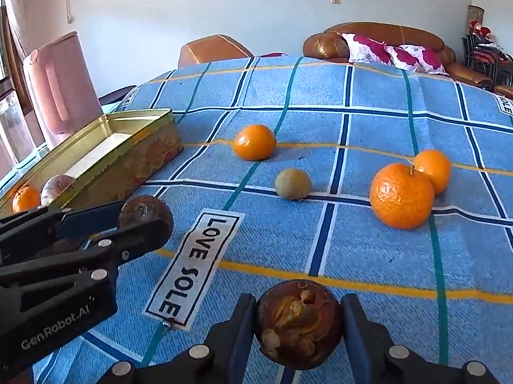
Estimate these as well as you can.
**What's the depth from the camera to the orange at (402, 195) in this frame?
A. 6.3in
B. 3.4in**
A. 6.3in

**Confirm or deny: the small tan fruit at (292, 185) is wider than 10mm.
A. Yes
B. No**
A. Yes

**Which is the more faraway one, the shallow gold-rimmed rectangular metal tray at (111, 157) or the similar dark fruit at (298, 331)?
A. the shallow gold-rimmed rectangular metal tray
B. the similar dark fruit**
A. the shallow gold-rimmed rectangular metal tray

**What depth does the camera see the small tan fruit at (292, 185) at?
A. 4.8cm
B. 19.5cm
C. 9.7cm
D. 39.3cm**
B. 19.5cm

